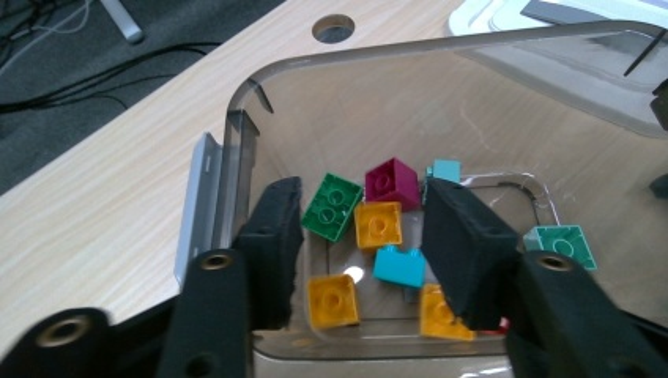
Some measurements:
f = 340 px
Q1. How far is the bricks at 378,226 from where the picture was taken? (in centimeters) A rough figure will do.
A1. 25 centimetres

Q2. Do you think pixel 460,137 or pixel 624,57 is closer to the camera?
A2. Pixel 624,57

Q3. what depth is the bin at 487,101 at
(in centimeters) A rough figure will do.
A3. 22 centimetres

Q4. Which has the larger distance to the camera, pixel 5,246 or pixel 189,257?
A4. Pixel 5,246

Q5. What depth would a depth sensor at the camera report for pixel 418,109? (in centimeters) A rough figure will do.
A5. 23 centimetres

